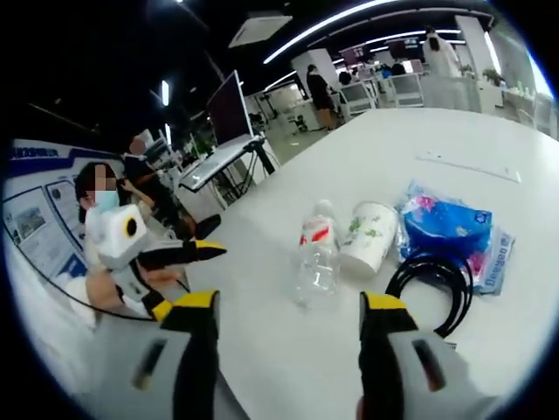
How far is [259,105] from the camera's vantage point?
4793 millimetres

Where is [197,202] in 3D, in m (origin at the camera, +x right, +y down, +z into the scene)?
(-0.885, -0.102, 1.665)

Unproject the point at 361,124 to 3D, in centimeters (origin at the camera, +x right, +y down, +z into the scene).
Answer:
(33.9, -40.4, 72.2)

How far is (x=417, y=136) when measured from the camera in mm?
431

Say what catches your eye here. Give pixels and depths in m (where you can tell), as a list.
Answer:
- desk (376,157): 0.437 m
- clear bottle (317,255)

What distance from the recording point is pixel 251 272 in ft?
1.023

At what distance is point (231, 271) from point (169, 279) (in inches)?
5.20

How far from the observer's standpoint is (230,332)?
22.4 cm

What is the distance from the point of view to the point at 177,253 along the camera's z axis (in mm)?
229

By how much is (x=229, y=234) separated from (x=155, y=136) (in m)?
4.487

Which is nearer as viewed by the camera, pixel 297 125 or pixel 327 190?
pixel 327 190

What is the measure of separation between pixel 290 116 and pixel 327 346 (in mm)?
4897

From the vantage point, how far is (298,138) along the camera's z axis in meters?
4.014

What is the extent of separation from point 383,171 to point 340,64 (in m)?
5.650

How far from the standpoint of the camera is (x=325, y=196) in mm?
398

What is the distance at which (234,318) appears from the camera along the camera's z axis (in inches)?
9.56

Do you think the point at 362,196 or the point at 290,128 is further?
the point at 290,128

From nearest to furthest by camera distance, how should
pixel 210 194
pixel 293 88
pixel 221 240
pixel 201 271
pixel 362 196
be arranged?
pixel 362 196 < pixel 201 271 < pixel 221 240 < pixel 210 194 < pixel 293 88
